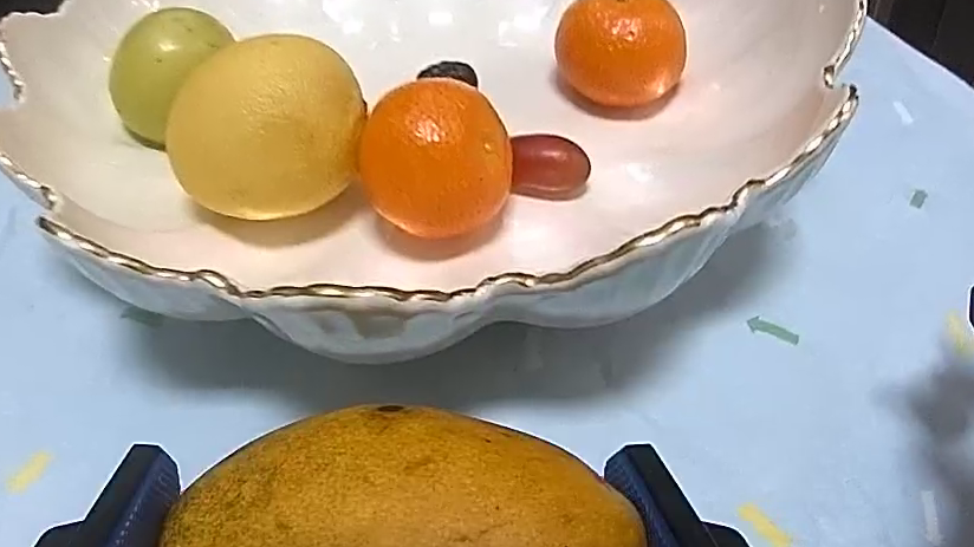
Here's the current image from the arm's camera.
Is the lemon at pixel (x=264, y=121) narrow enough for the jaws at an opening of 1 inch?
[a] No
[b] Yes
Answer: [a]
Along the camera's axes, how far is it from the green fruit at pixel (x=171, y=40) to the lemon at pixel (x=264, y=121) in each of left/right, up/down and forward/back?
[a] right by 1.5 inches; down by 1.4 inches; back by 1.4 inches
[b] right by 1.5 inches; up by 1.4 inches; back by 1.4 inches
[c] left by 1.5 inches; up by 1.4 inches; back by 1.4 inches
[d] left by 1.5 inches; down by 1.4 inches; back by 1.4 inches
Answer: [a]
